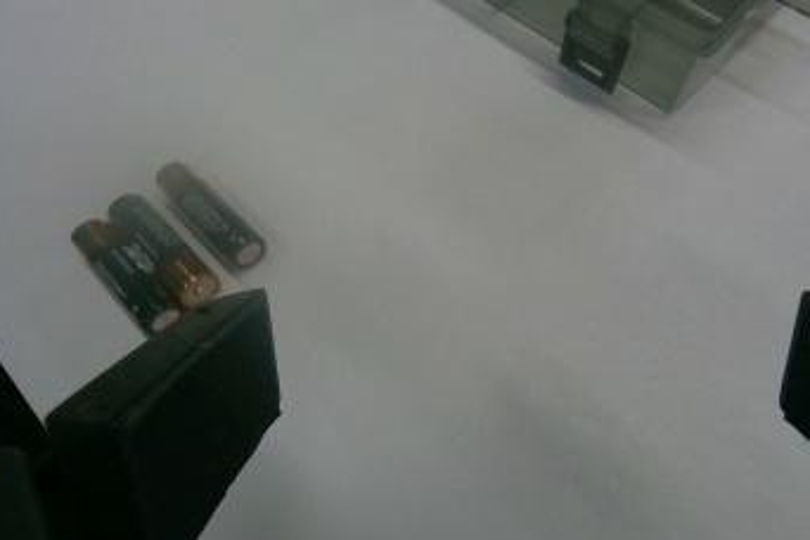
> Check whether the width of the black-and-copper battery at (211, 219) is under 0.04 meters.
Yes.
